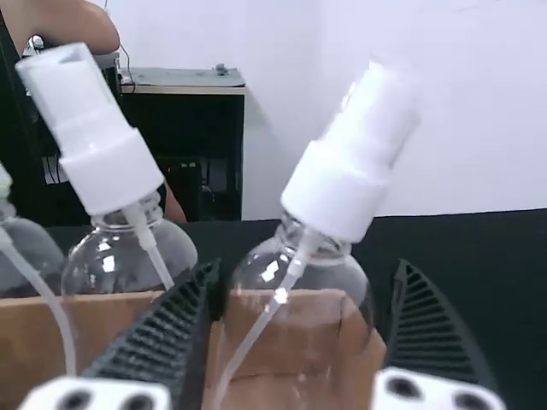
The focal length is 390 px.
The camera's distance to the point at (220, 34) comes out to 1.41 m.
Of the point at (526, 368) and the point at (249, 71), the shallower in depth is the point at (526, 368).
The range from the camera to the point at (451, 18) is 0.72 m.
Measured from the camera, the point at (188, 41) is 1.43 m away.
The z-distance from the camera to the point at (494, 82) is 0.66 m.
In the real scene, the point at (138, 65) and the point at (249, 71) are separated by 0.43 m, point to point.
The distance from the camera to the point at (138, 65) is 1.47 m.
Measured in 3D, the distance from the point at (526, 368) to the point at (188, 41) is 1.47 m.
